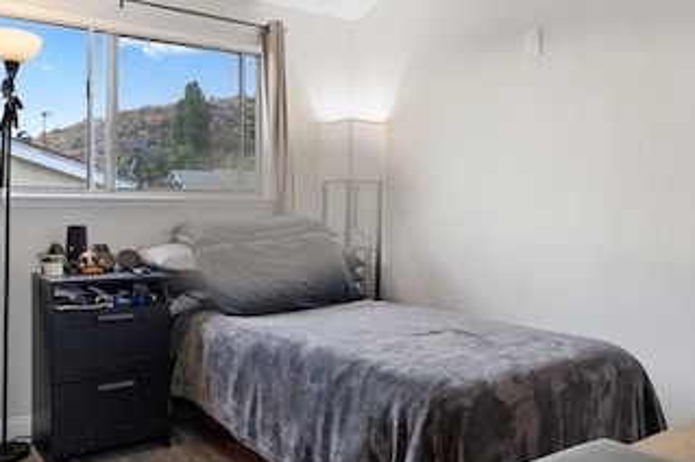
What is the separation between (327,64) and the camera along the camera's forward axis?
404 centimetres

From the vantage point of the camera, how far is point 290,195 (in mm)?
3735

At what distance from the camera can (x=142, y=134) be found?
11.1 ft

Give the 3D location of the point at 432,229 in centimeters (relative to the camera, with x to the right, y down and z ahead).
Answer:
(50, -1, 365)

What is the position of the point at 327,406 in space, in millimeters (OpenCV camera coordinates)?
(-70, 587, 2044)

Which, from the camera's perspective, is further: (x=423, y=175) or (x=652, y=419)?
(x=423, y=175)

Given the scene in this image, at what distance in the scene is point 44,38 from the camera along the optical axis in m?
3.04

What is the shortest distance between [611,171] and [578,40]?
2.13ft

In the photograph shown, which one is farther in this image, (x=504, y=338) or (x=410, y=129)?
(x=410, y=129)

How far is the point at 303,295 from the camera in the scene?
3.08 metres

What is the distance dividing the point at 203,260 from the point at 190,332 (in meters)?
0.35

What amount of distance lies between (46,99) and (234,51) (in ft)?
3.74

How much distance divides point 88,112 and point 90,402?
4.99 feet

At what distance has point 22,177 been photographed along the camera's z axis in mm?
2974

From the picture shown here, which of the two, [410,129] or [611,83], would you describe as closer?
[611,83]

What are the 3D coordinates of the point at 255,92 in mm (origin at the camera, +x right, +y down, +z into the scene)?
(-585, -879, 3790)

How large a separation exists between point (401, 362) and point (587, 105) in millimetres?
1647

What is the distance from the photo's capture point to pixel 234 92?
3.76 meters

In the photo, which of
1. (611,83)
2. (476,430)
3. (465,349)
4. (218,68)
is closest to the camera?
(476,430)

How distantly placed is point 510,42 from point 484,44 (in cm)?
17

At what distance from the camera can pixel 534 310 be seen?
3.13m

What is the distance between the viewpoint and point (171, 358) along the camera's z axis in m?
2.85

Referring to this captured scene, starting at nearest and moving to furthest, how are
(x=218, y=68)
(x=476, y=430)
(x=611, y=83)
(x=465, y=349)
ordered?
(x=476, y=430) < (x=465, y=349) < (x=611, y=83) < (x=218, y=68)
